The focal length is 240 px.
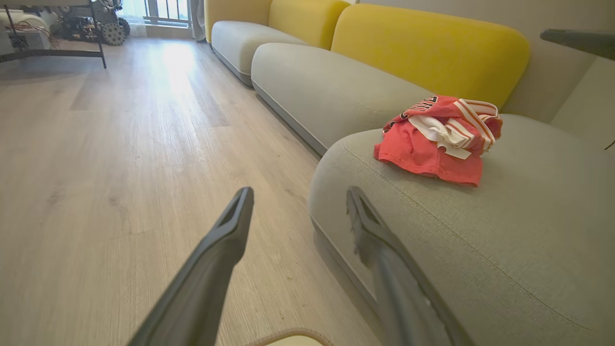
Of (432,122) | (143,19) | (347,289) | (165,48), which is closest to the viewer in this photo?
(432,122)

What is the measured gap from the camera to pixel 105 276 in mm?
534

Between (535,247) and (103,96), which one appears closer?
(535,247)

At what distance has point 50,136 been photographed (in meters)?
0.94

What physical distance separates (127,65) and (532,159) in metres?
2.48

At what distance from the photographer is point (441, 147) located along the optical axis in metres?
0.42

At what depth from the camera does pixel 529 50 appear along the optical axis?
3.201 feet

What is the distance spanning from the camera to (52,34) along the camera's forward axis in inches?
84.85

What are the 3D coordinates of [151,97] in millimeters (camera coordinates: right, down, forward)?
(-924, -405, 1397)

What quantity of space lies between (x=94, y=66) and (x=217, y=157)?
61.98 inches

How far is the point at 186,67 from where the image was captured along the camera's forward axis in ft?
6.56

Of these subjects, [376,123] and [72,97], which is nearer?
[376,123]

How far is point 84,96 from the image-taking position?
1281 mm

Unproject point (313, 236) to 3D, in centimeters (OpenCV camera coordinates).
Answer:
(2.4, 22.1, 72.6)

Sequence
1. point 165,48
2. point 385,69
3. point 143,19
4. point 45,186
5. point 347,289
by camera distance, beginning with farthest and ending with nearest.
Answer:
point 143,19, point 165,48, point 385,69, point 45,186, point 347,289

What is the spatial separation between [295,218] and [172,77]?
1.60m

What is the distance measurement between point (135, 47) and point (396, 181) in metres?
2.95

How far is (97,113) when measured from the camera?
1.14 metres

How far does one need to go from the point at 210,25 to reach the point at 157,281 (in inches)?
105.49

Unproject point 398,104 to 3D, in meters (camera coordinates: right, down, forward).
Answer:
(0.336, -0.222, 0.850)

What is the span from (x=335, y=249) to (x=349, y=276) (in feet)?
0.22

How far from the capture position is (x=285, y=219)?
76.6cm

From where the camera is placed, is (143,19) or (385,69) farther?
(143,19)
